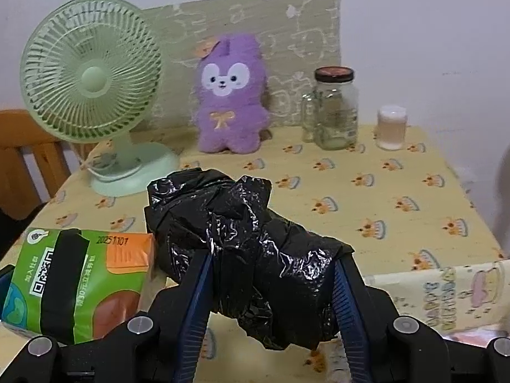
Going by the image alone, is the green desk fan on the right or the left of the black plastic bag at 273,268? Answer: left
in the image, relative to the purple plush toy, is the green desk fan left or right? Answer: left
To be placed on the purple plush toy, does the black plastic bag at 273,268 have to go down or up in the frame? Answer: up
Destination is the purple plush toy. Moving the black plastic bag at 273,268 there: closer to the camera or farther from the camera? Answer: farther
